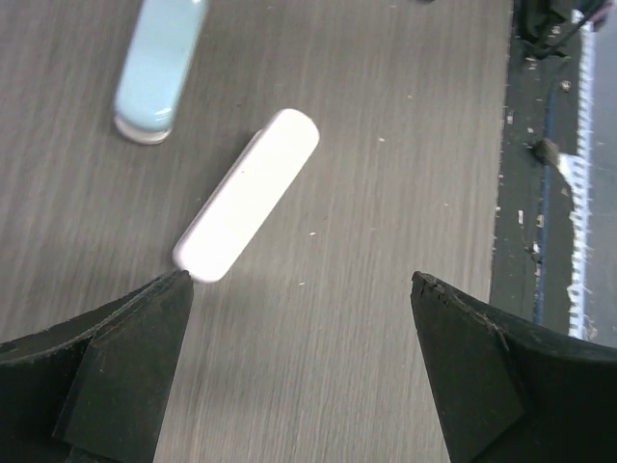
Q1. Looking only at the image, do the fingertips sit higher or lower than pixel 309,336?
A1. The fingertips are higher in the image.

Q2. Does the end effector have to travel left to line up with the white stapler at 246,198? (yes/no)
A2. yes

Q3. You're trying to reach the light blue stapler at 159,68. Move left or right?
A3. That's left.

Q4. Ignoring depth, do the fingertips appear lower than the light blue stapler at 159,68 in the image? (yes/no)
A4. Yes.

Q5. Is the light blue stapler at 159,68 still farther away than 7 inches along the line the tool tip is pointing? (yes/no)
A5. no

